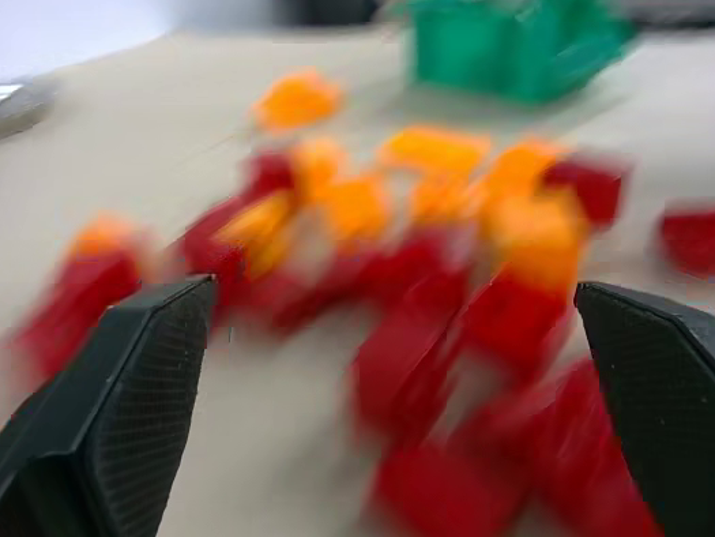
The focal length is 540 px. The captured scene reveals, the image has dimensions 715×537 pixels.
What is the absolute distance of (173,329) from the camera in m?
0.08

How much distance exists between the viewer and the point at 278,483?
16.7 cm

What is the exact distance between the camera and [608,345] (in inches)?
3.56

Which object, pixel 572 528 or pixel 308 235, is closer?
pixel 572 528

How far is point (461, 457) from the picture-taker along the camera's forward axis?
150 millimetres

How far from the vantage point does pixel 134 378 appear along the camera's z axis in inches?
2.64

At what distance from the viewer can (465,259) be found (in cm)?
23.2

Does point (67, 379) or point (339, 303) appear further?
point (339, 303)

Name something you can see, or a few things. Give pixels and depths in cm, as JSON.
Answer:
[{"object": "bin", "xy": [516, 37], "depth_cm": 41.8}]

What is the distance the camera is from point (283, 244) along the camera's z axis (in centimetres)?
26.8

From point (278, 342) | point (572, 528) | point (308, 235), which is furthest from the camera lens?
point (308, 235)

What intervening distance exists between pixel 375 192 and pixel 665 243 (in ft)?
0.45

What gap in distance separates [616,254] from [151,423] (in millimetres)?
237

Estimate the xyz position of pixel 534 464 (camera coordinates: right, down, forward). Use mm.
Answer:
(46, 51, 139)

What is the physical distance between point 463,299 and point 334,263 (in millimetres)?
64

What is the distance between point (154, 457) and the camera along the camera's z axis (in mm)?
73

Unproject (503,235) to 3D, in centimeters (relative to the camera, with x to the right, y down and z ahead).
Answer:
(6.1, -1.4, 22.7)

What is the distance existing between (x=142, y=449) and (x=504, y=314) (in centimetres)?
13.7
